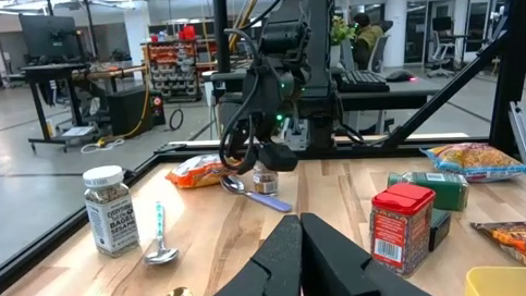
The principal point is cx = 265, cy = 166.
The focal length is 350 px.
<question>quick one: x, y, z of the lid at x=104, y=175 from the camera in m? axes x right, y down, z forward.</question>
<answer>(-0.194, 0.011, 0.422)</answer>
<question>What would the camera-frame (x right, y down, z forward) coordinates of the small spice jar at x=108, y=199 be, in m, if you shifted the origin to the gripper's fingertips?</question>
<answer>(-0.202, 0.021, 0.318)</answer>
